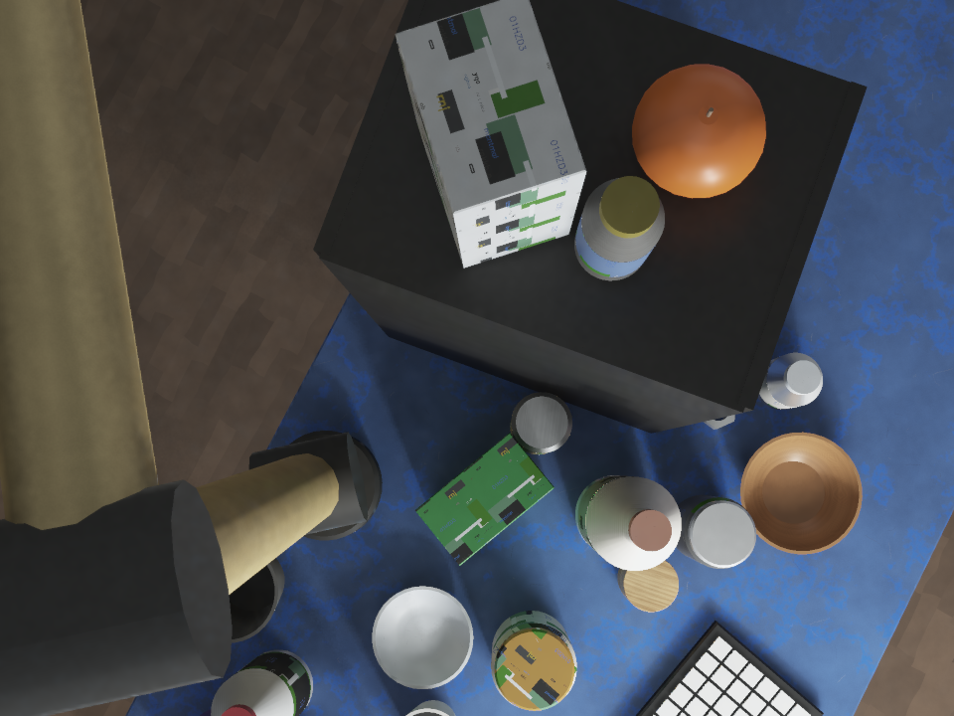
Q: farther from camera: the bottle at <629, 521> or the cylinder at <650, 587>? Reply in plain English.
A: The more distant is the cylinder.
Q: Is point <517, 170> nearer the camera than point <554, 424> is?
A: Yes.
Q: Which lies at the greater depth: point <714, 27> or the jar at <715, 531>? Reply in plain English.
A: Point <714, 27>.
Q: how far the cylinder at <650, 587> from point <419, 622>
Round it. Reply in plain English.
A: About 9 in apart.
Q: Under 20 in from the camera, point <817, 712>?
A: No.
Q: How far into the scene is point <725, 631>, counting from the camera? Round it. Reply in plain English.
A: The depth is 47 in.
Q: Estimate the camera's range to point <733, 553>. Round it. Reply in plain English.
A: Close to 43 in.
